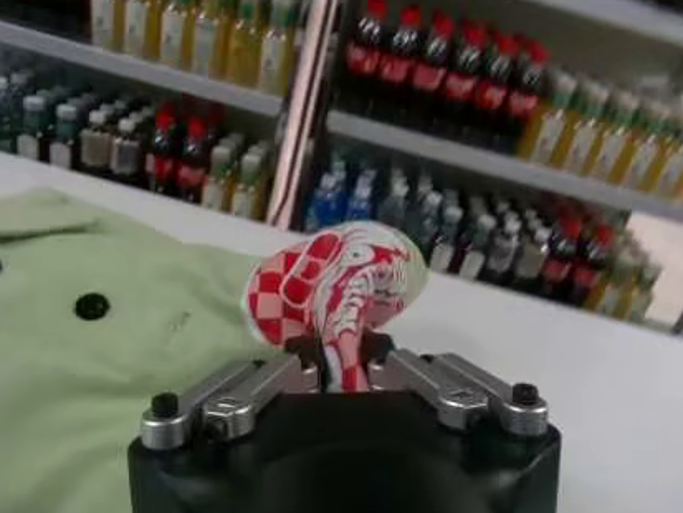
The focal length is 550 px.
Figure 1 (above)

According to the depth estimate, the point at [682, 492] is 288 mm from the camera.
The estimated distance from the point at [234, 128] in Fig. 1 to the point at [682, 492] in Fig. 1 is 1286 mm.
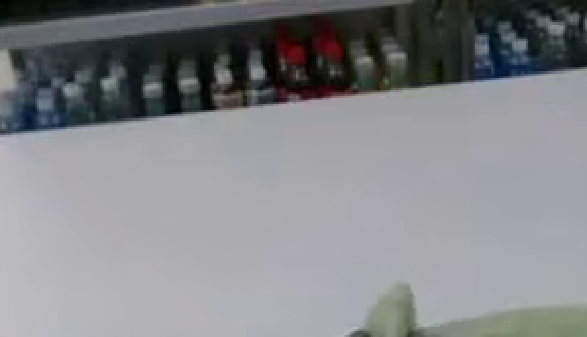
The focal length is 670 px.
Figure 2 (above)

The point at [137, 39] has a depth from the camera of 1565 mm.
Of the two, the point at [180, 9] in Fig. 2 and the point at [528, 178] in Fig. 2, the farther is the point at [180, 9] in Fig. 2.
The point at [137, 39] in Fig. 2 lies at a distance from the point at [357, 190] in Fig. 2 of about 1241 mm.
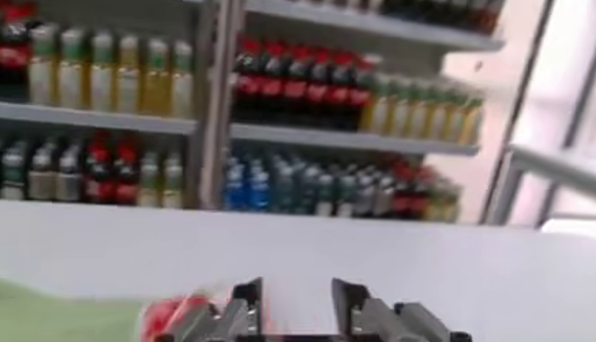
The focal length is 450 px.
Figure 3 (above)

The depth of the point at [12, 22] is 1082 mm.
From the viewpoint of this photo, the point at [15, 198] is 1168 mm away.
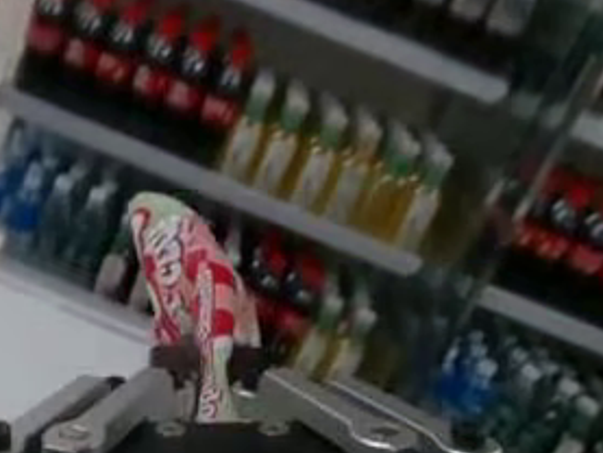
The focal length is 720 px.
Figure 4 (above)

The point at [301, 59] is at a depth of 1613 mm.
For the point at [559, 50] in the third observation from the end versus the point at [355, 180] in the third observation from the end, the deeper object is the point at [559, 50] in the third observation from the end.
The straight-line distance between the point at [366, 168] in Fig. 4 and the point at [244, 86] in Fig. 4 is 279 mm.
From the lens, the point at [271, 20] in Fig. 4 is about 1575 mm away.
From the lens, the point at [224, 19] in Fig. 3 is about 1122 mm away.
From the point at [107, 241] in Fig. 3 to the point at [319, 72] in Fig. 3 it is 1049 mm.
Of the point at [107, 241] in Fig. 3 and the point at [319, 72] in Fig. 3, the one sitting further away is the point at [319, 72] in Fig. 3.
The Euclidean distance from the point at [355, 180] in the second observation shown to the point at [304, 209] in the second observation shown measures 45 mm.
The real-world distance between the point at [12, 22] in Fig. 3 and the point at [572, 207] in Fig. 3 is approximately 2800 mm.
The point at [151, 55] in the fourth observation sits 1297 mm from the camera.
